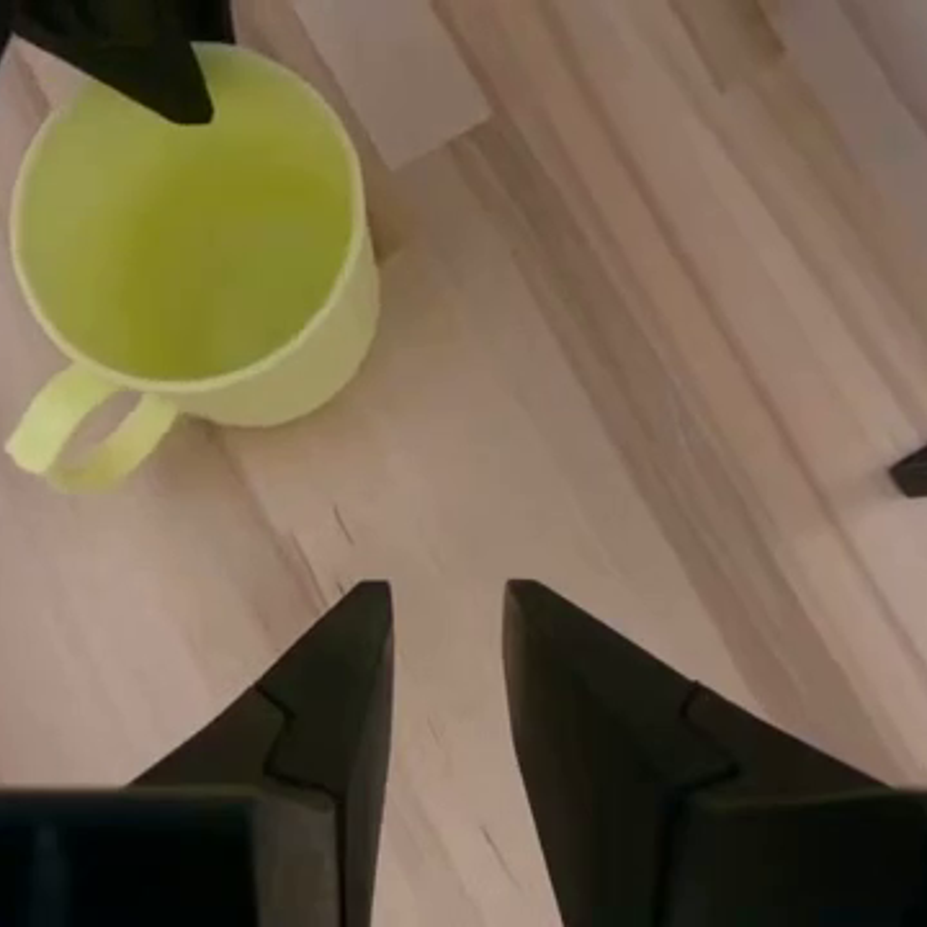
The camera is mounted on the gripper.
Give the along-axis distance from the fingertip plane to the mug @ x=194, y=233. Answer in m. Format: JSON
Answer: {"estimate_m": 0.195}
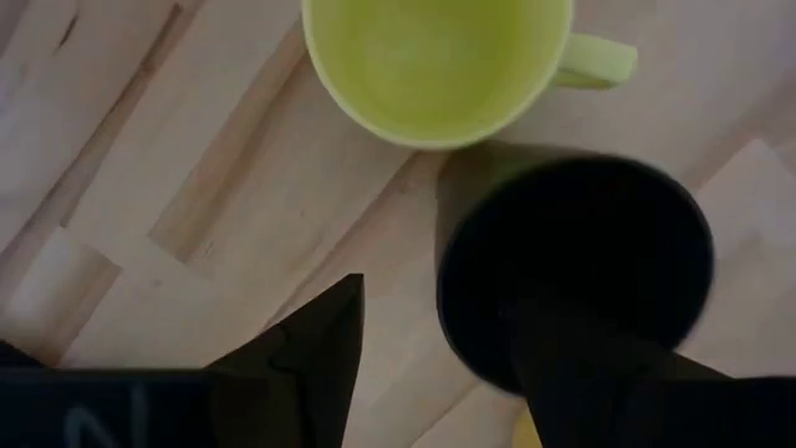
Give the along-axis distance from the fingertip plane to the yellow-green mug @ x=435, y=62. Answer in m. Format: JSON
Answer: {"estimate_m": 0.129}
